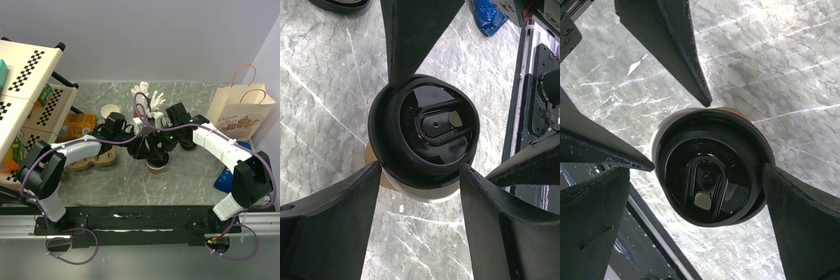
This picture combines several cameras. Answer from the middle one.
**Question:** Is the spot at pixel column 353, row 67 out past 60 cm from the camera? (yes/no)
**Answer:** No

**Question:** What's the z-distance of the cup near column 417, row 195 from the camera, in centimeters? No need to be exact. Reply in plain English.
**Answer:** By my estimate, the cup near column 417, row 195 is 16 cm from the camera.

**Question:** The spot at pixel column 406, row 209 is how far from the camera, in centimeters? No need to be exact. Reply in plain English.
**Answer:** Relative to the camera, the spot at pixel column 406, row 209 sits at a depth of 26 cm.

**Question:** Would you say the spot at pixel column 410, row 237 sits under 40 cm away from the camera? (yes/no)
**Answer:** Yes

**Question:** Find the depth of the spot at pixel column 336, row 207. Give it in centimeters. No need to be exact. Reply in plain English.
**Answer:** The camera sees the spot at pixel column 336, row 207 at a depth of 8 cm.

